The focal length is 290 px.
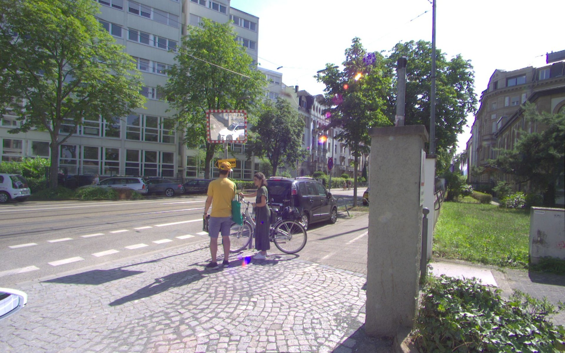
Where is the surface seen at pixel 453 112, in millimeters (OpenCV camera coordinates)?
(14849, -5782, 25189)

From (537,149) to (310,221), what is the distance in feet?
50.3

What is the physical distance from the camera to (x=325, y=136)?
6953 cm

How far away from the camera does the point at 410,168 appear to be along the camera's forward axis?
8.70ft

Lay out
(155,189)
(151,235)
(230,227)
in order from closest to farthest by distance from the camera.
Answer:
(230,227), (151,235), (155,189)

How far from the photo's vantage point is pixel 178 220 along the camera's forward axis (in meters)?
10.3

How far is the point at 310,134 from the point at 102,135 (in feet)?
135

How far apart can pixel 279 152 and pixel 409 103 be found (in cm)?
3940

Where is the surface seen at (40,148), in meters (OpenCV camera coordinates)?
(-24.73, -3.28, 29.52)

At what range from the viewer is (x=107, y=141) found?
29551 millimetres

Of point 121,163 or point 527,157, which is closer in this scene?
point 527,157

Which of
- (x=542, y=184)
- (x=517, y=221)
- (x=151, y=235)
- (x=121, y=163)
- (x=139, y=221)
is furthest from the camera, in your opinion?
(x=121, y=163)

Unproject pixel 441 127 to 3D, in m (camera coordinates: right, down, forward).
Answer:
(14.15, -4.66, 25.79)

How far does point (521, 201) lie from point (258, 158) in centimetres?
3072

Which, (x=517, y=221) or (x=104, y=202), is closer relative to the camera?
(x=517, y=221)

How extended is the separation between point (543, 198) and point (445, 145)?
31.6ft

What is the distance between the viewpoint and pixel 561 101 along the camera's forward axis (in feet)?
63.9

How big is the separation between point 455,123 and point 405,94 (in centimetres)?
2791

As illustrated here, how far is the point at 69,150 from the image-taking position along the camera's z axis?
31.9 meters

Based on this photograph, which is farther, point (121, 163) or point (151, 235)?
point (121, 163)

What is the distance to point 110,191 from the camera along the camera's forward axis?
18331mm

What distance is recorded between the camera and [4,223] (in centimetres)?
855

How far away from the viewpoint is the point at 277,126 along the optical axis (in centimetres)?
3859
